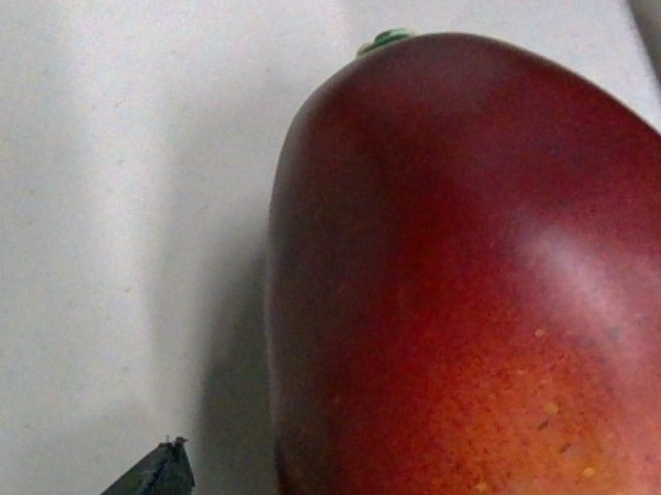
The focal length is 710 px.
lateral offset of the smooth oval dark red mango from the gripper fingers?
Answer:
right by 3 millimeters
